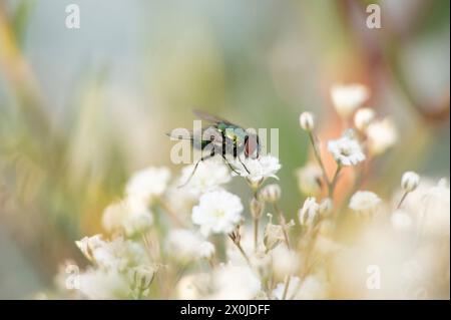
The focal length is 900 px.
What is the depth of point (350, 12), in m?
0.112
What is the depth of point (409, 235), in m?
0.097
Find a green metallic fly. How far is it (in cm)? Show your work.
Position in the image: (221, 141)
Opposite edges: (167, 134), (260, 147)
Span in the image = sqrt((260 - 167)^2 + (147 - 134)^2) = 94 px
Actual span: about 1.0 cm
Distance from the camera = focal length * actual span / span in the image = 900 * 1.0 / 94 = 9.6 cm
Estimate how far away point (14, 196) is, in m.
0.107
